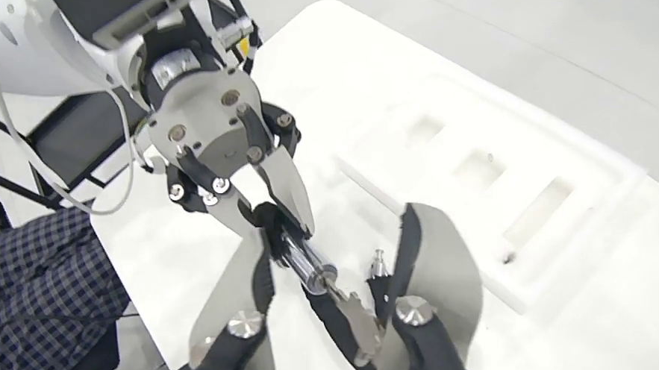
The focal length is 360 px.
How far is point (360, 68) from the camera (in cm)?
54.9
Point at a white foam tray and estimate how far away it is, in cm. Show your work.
Position in the image: (525, 185)
Endpoints: (402, 98), (585, 245)
Apparent size = sqrt((585 - 402)**2 + (245 - 98)**2) = 235 px
True size ~ 29.2 cm
Depth = focal length * true size / apparent size = 360 * 29.2 / 235 = 44.7 cm
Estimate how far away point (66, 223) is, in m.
0.696
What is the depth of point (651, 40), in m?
1.026
